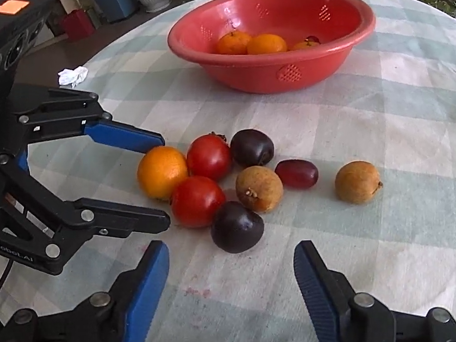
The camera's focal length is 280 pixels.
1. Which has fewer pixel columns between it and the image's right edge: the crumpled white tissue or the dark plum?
the dark plum
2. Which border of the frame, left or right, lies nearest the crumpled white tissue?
left
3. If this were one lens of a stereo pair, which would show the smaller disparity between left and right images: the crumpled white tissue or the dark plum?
the crumpled white tissue
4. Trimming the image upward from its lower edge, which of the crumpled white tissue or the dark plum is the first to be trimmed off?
the dark plum
